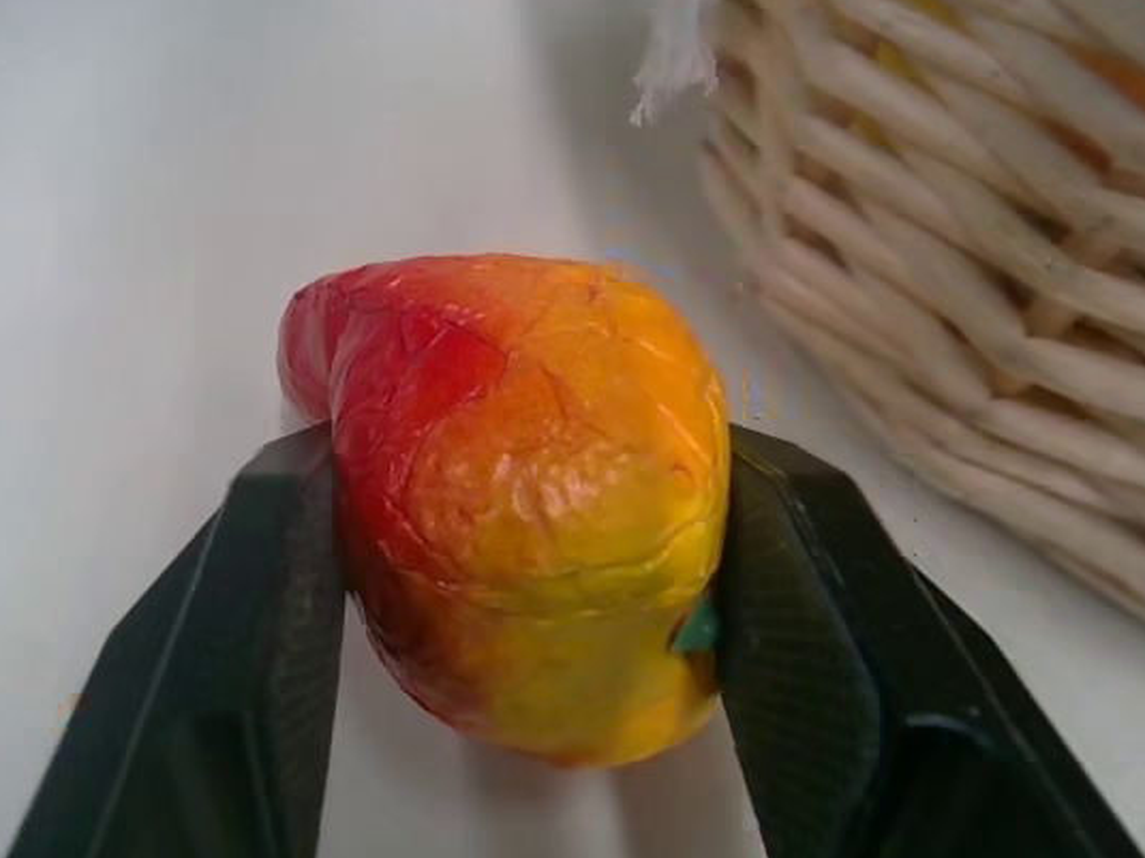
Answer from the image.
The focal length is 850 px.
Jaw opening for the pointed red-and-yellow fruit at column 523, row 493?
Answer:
3.6 centimeters
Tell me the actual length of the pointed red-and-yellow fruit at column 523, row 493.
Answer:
5.1 centimeters
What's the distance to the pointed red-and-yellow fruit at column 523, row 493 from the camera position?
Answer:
7.1 centimeters
